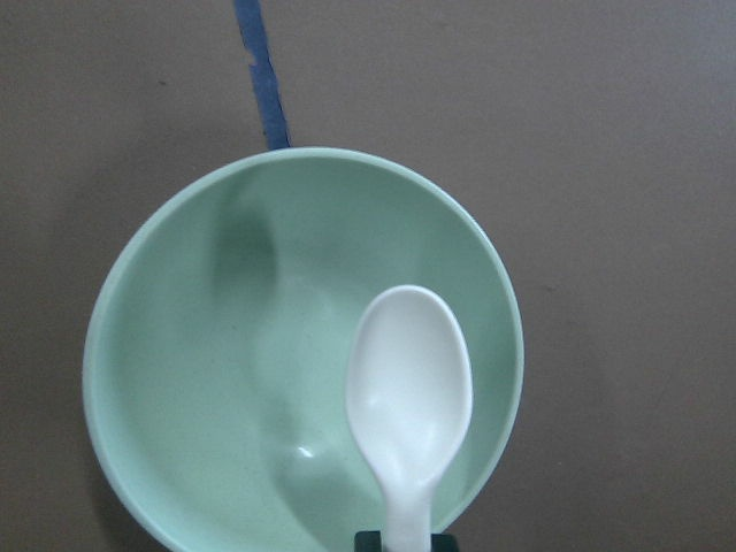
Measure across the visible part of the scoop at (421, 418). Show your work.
Physical size ≈ 3.3 cm
Endpoints: (349, 418), (469, 418)
Size in the image = 469 - 349 = 120 px
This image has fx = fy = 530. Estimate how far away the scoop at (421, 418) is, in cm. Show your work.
Distance from the camera = focal length · physical size / size in the image = 530 · 3.3 / 120 = 14.6 cm
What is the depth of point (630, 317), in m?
0.257
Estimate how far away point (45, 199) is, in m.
0.193
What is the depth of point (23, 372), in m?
0.194
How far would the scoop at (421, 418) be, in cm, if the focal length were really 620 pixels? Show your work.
Distance from the camera = focal length · physical size / size in the image = 620 · 3.3 / 120 = 17.1 cm
